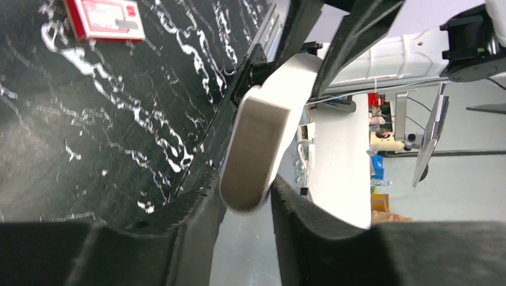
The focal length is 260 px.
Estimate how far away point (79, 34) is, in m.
0.23
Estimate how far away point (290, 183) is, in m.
0.78
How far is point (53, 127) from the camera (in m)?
0.21
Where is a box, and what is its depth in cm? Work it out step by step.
Position in the image: (104, 19)
Opposite edges: (70, 21), (141, 21)
Apparent size = 141 - 70 = 71 px
Real size ≈ 6.9 cm
Distance from the camera = focal length · real size / apparent size = 260 · 6.9 / 71 = 25.3 cm
